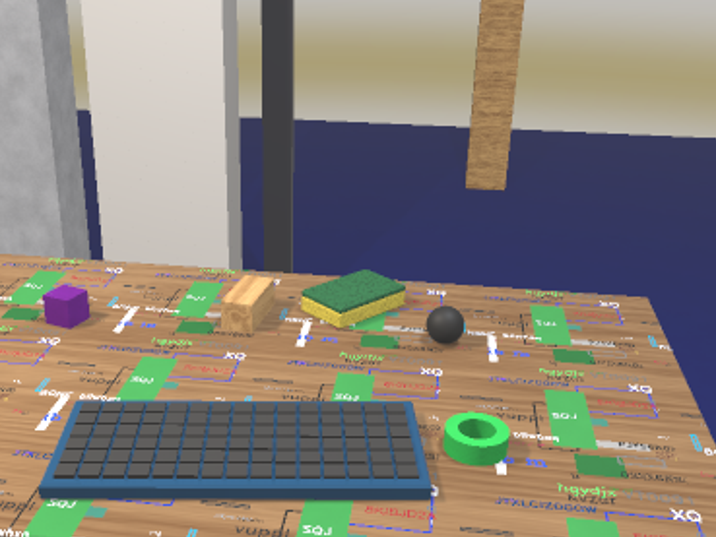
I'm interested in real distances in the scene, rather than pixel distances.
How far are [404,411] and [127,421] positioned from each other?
0.238 metres

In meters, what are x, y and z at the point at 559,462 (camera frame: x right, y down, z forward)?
(0.167, 0.161, 0.761)

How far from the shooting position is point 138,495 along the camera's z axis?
68.5 centimetres

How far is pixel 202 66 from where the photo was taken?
2.205m

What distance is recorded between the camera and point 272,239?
274.7 centimetres

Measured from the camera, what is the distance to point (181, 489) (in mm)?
685

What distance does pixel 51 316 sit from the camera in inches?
37.87

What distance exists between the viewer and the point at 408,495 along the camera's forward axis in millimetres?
700

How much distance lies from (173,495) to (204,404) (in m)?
0.118

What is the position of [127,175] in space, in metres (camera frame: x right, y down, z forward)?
(-0.592, -0.239, 2.327)

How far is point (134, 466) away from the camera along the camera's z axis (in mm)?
700

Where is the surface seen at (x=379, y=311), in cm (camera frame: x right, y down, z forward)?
(2.4, 4.8, 101.5)

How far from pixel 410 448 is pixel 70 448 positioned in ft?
0.902

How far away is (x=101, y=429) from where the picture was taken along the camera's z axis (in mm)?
747

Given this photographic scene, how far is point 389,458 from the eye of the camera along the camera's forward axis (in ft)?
2.380
